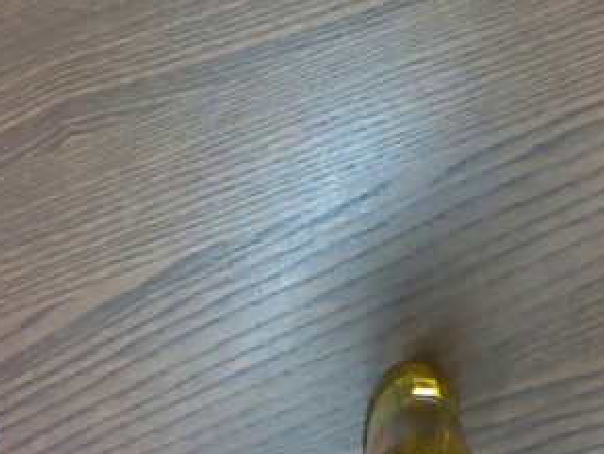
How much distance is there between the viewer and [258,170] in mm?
352

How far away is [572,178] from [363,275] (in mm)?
117

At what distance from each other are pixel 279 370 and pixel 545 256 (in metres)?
0.148

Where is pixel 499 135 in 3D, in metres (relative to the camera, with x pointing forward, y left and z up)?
(0.336, -0.102, 0.047)

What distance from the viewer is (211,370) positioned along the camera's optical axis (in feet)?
1.166

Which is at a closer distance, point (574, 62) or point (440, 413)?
point (440, 413)

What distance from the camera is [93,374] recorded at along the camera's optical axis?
364 mm

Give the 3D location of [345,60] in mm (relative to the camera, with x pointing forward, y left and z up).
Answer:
(346, -23, 87)

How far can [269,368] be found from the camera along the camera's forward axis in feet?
1.152

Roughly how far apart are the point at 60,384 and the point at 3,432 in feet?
0.135

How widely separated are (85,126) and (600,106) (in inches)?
10.64

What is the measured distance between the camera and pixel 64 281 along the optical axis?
36.6 centimetres

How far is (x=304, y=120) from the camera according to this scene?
1.145ft

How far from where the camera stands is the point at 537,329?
0.333 meters

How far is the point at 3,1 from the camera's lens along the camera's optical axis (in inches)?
14.61

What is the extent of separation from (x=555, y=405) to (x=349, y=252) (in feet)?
0.423

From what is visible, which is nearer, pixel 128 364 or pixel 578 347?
pixel 578 347

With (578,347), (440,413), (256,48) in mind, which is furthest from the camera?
(256,48)

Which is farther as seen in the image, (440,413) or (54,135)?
(54,135)

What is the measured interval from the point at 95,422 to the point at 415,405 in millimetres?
179

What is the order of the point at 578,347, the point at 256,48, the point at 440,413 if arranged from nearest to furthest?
the point at 440,413, the point at 578,347, the point at 256,48

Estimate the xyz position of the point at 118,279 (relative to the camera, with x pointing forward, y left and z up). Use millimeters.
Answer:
(362, 96, -28)

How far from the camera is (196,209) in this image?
0.356 meters
